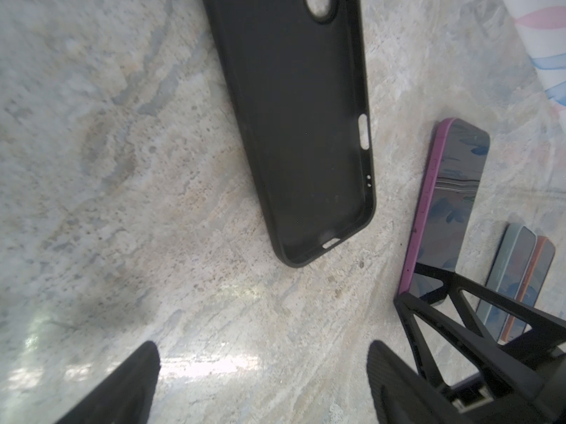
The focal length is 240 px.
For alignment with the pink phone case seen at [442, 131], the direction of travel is right.
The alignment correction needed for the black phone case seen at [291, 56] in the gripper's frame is 2 cm right and 10 cm up.
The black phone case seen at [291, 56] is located 13 cm from the end effector's fingertips.
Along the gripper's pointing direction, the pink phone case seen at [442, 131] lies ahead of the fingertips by 12 cm.
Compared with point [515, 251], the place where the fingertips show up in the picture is lower.
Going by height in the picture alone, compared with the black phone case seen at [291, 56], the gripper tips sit lower.
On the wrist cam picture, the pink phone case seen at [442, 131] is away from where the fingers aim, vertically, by 6 cm up.
